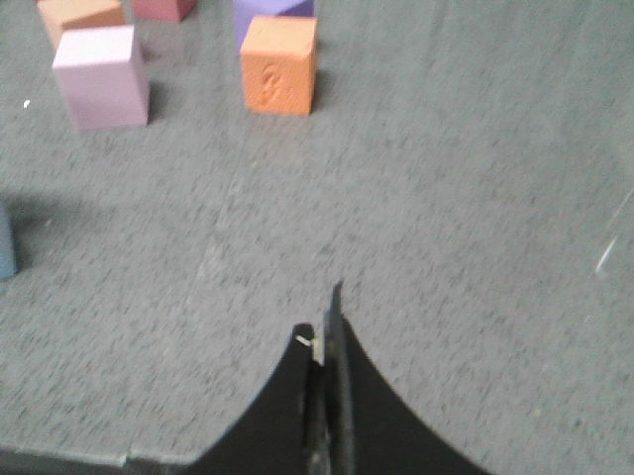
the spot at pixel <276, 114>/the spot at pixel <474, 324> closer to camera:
The spot at pixel <474, 324>.
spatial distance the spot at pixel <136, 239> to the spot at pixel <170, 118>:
0.150 meters.
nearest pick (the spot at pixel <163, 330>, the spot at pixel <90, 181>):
The spot at pixel <163, 330>.
